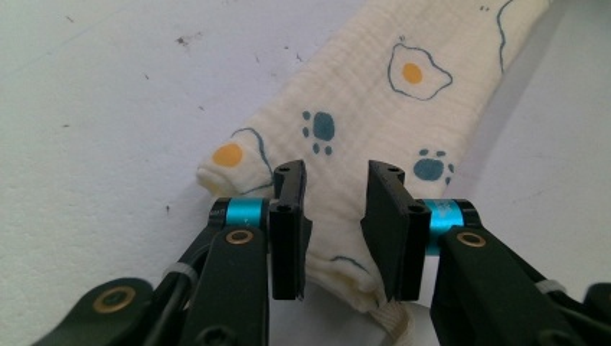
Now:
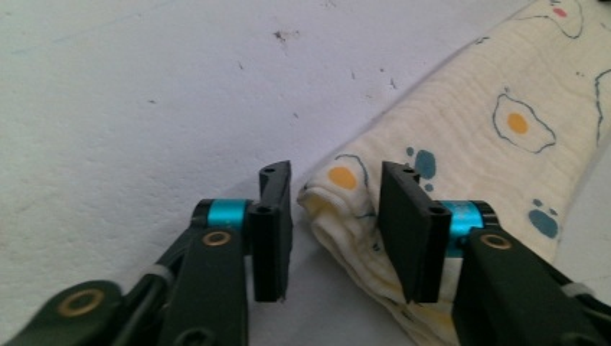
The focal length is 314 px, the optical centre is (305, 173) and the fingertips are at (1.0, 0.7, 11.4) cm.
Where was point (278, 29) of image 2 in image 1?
[181, 35]
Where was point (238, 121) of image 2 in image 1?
[147, 125]
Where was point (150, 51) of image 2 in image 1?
[61, 82]
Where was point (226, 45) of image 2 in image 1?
[132, 61]
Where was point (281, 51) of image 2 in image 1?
[185, 54]
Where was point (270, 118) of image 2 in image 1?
[177, 116]
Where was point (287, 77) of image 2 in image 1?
[192, 76]
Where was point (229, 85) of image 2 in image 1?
[137, 96]
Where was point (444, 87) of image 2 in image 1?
[338, 45]
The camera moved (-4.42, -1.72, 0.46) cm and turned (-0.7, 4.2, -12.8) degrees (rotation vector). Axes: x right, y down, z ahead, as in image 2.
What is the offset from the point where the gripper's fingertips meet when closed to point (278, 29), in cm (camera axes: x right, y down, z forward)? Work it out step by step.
Same point in image 1: (181, 35)
Lens distortion: small
With the camera's turn undone = (181, 35) rotated by (0.7, -4.2, 12.8) degrees = (189, -1)
Parallax in x = 189 - 278 = -89 px
Pixels from centre = 189 - 305 = -116 px
Depth = (focal length × move right - pixels from centre × move ahead) / parallax = (314 × (-4.42) - (-116) × 0.46) / (-89) = (-1387.88 - (-53.36)) / (-89) = -1334.52 / (-89) = 15.0 cm
Right of the camera = (x - centre x) × depth / focal length = (278 - 305) × 15.0 / 314 = -1.3 cm
Down from the camera = (y - centre y) × depth / focal length = (29 - 173) × 15.0 / 314 = -6.9 cm
Offset = (right, down, depth) - fingertips = (-1.3, -6.9, 15.0) - (1.0, 0.7, 11.4) = (-2.3, -7.6, 3.6) cm
Between the fingers? no
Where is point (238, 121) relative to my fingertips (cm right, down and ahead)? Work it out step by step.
Same point in image 1: (147, 125)
Lens distortion: small
With the camera's turn undone = (147, 125) rotated by (0.7, -4.2, 12.8) degrees = (133, 81)
Parallax in x = 133 - 238 = -105 px
Pixels from centre = 133 - 305 = -172 px
Depth = (focal length × move right - pixels from centre × move ahead) / parallax = (314 × (-4.42) - (-172) × 0.46) / (-105) = (-1387.88 - (-79.12)) / (-105) = -1308.76 / (-105) = 12.5 cm
Right of the camera = (x - centre x) × depth / focal length = (238 - 305) × 12.5 / 314 = -2.7 cm
Down from the camera = (y - centre y) × depth / focal length = (121 - 173) × 12.5 / 314 = -2.1 cm
Offset = (right, down, depth) - fingertips = (-2.7, -2.1, 12.5) - (1.0, 0.7, 11.4) = (-3.7, -2.8, 1.1) cm
Between the fingers? no
